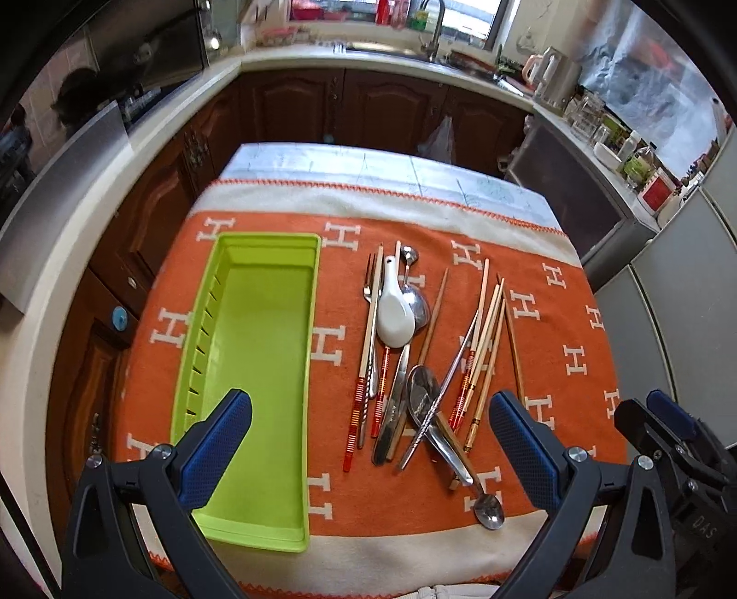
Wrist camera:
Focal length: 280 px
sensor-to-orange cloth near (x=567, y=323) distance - 35 cm
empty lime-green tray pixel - (x=258, y=332)
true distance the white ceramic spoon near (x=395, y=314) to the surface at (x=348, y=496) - 19 cm
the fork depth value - 32 cm
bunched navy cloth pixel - no bunched navy cloth visible
